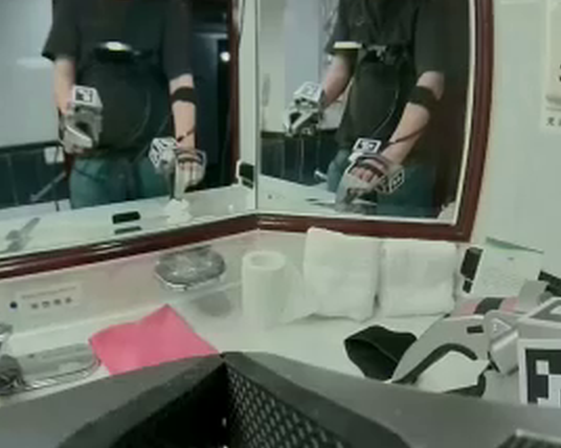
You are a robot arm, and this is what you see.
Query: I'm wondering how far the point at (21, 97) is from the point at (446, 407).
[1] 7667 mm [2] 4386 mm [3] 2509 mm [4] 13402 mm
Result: 3
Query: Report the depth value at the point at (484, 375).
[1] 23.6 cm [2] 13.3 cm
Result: 1
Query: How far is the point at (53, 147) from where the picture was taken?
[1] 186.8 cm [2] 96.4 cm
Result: 1
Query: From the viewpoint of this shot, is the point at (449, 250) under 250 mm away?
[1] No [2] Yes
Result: 1
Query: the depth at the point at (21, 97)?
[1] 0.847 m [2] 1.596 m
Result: 2
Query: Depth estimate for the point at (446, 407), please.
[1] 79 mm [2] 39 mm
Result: 1
